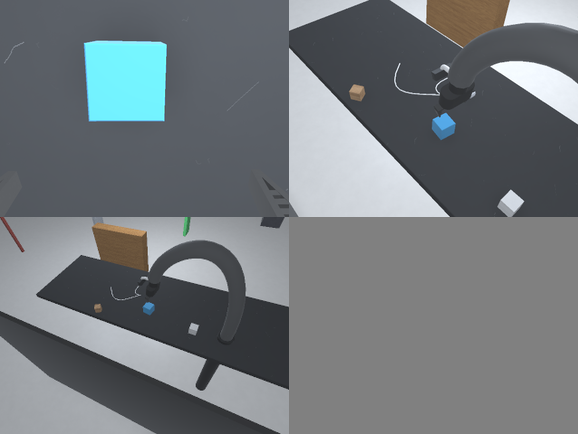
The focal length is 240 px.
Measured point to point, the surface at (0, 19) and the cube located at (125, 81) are 12.1 centimetres apart.
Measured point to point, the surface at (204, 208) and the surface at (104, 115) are 16.2 centimetres apart.
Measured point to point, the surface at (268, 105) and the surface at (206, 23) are 9.6 centimetres apart.
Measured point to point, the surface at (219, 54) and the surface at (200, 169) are 11.3 centimetres apart.
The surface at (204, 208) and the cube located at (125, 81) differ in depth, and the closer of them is the cube located at (125, 81).
